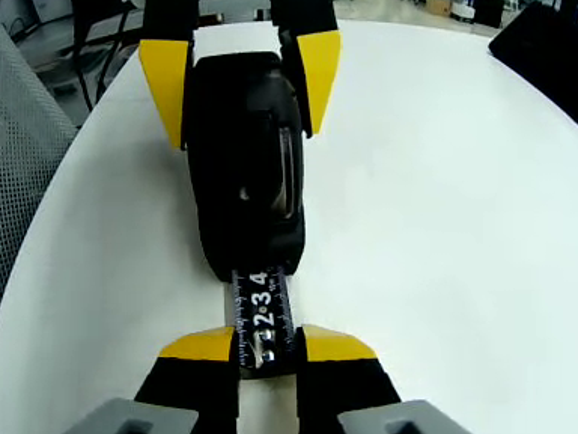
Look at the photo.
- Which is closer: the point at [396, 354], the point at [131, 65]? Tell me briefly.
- It looks like the point at [396, 354] is nearer.
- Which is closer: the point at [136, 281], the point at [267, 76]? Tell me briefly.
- It looks like the point at [267, 76] is nearer.
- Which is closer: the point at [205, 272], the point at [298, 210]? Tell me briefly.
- It looks like the point at [298, 210] is nearer.
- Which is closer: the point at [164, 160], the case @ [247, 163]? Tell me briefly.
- It looks like the case @ [247, 163] is nearer.
